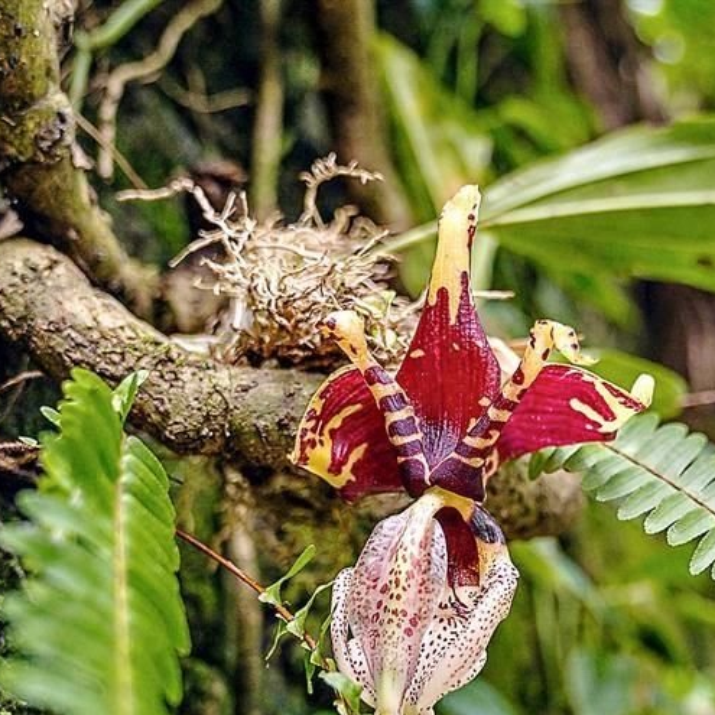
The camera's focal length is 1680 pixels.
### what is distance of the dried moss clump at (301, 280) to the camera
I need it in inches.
About 20.3 inches.

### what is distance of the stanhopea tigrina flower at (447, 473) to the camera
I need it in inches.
About 19.0 inches.

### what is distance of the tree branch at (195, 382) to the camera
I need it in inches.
About 19.7 inches.

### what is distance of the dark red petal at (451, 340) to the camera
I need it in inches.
About 19.2 inches.

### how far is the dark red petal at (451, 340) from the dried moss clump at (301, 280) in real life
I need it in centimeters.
About 5.7 centimeters.

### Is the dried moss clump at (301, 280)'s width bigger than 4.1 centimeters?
Yes.

